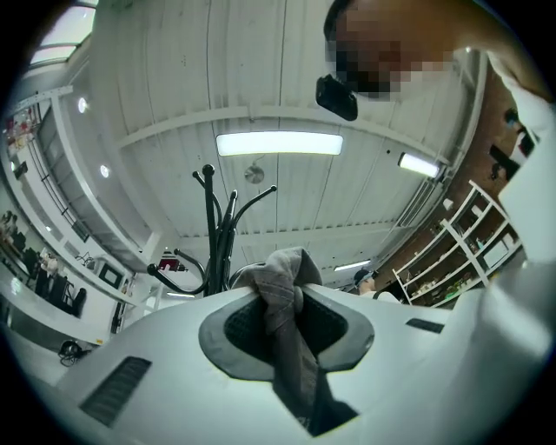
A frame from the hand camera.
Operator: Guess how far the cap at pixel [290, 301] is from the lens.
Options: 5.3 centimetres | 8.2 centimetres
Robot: 8.2 centimetres
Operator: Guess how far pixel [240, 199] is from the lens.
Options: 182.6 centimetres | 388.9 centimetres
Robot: 182.6 centimetres
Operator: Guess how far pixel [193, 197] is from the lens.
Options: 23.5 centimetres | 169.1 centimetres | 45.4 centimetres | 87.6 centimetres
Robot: 169.1 centimetres
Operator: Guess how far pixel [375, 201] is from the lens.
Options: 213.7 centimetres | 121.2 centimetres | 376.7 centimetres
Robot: 213.7 centimetres
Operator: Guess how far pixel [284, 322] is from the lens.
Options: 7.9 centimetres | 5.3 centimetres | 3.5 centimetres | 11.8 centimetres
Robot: 7.9 centimetres
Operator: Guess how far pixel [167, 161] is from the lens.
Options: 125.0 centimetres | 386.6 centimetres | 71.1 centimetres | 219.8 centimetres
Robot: 125.0 centimetres
